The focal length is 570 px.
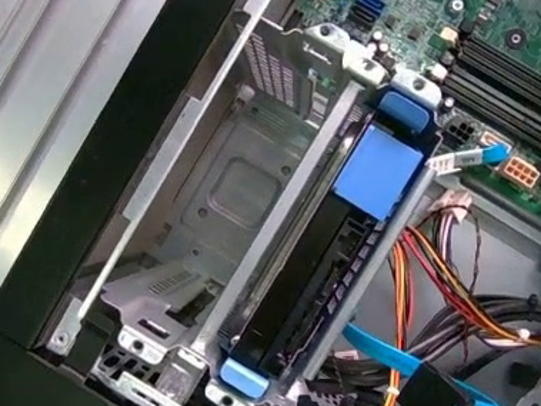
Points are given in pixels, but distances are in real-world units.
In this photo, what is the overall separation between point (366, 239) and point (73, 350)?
10.6 centimetres

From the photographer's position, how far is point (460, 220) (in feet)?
1.063

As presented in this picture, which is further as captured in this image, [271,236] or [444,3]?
[444,3]

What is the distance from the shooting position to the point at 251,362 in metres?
0.197

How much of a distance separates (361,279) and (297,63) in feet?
0.295

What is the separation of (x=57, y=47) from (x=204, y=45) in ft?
0.732

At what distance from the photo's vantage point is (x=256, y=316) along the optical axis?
198 mm

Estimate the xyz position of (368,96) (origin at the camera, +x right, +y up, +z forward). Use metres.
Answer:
(0.034, 0.037, 0.197)

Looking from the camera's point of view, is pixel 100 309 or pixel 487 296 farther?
pixel 487 296

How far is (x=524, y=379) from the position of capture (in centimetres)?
34.0

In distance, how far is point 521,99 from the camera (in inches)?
12.96

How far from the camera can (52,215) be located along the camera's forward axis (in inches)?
7.11

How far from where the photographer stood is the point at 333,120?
0.197 meters

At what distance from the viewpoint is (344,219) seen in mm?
197

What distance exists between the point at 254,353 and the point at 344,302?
0.121ft

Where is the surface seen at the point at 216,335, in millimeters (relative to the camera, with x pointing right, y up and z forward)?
(-19, -47, 199)

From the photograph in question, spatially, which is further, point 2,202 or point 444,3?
point 2,202
